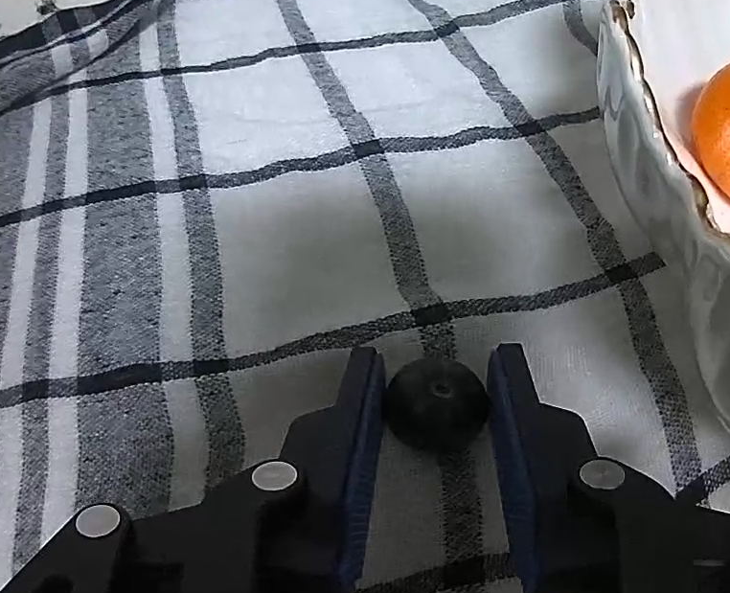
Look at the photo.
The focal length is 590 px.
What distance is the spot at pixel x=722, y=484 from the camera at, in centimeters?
11.5 cm.
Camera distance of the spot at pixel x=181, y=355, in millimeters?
That's 140 mm.
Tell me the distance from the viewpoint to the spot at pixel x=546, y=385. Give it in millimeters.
It's 132 mm away.
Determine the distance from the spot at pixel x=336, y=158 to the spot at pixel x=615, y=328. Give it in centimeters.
Around 9.3 cm, point to point.
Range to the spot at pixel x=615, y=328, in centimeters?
It's roughly 14.0 cm from the lens.
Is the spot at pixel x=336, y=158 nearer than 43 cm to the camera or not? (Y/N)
Y
